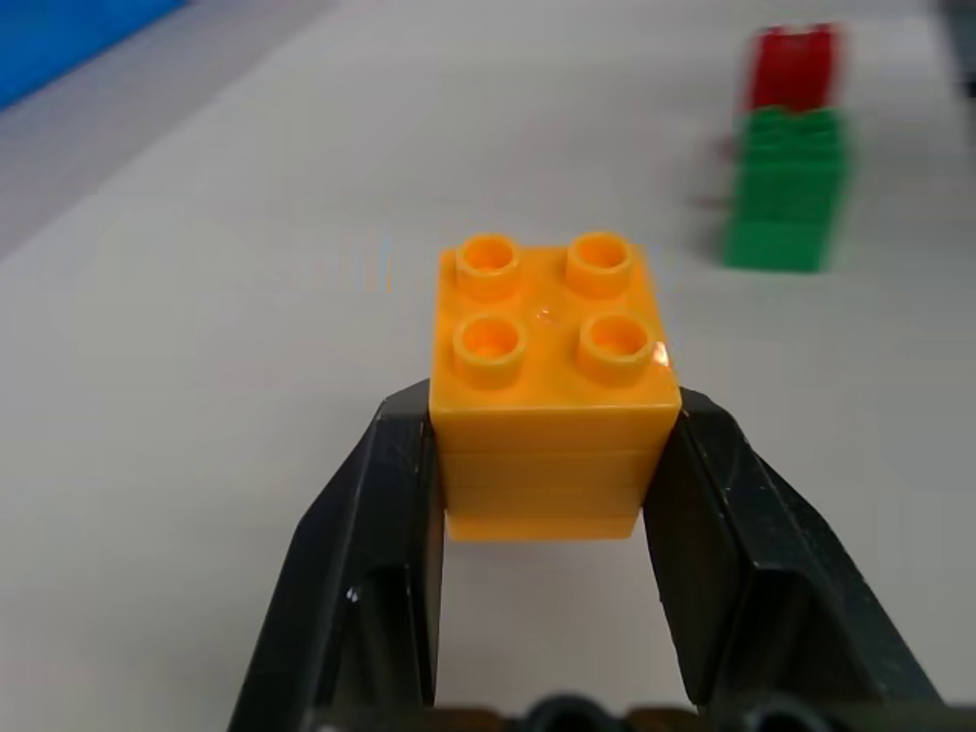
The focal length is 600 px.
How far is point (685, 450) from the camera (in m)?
0.073
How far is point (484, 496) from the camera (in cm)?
9.0
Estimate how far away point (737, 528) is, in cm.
6.3
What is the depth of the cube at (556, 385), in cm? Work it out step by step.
Physical span ≈ 3.2 cm
Endpoints: (431, 388), (677, 384)
Apparent span = √((677 - 431)² + (388 - 384)²) = 246 px
Distance = focal length × physical span / apparent span = 600 × 3.2 / 246 = 7.8 cm
